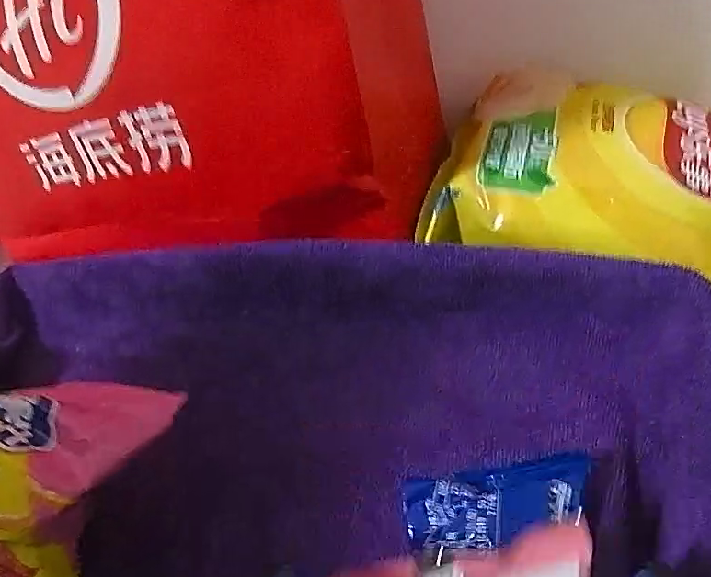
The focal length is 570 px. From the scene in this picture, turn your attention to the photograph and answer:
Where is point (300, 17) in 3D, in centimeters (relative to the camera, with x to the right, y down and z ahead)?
(-1.8, -7.7, 14.7)

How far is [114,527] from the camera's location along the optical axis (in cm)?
18.1

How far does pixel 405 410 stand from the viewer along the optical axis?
0.182 meters

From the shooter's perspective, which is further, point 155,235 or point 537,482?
point 155,235

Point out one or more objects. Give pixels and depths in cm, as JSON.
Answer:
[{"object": "yellow chips bag", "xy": [599, 175], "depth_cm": 19.2}, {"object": "blue packet", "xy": [489, 505], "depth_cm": 14.0}, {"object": "purple cloth", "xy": [360, 368], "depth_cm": 19.8}]

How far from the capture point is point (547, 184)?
0.636 ft

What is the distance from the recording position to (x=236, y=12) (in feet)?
0.489

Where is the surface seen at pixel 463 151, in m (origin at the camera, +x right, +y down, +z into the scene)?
(0.040, -0.055, 0.216)

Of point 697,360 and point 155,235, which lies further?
point 155,235

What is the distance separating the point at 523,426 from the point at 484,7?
7.45 inches

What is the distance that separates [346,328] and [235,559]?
90 millimetres

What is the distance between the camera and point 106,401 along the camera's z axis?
0.552 feet

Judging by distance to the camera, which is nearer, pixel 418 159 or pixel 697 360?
pixel 697 360

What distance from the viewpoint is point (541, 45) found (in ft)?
0.789

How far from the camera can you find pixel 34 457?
0.150 meters

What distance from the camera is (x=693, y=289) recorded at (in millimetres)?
156

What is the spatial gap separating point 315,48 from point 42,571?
0.177 metres

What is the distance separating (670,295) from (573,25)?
14.3cm
